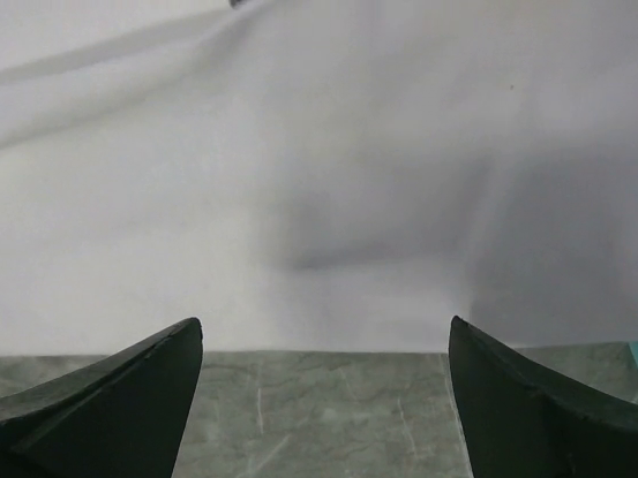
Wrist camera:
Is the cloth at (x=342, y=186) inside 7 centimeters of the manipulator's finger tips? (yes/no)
yes
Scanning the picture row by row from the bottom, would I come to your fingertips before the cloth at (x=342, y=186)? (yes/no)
yes
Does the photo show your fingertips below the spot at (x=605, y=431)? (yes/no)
no
